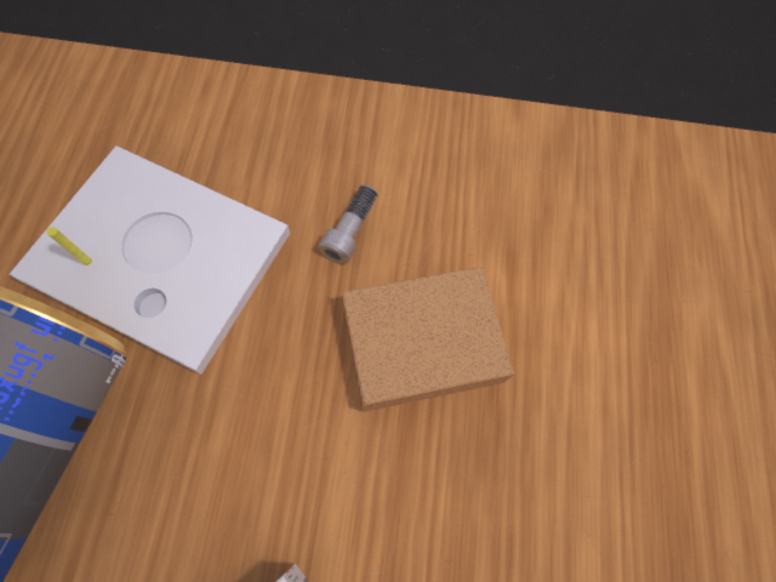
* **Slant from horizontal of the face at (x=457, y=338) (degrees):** 0
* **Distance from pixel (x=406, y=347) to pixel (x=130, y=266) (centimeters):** 15
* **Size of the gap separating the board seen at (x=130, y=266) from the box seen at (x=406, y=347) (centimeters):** 5
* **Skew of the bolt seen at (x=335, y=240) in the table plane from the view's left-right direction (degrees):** 65
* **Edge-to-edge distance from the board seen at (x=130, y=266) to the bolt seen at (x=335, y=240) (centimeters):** 2
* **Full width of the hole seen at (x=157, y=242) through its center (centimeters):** 4
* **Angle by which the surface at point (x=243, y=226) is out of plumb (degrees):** 90
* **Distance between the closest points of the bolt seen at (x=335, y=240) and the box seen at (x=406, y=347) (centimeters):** 2
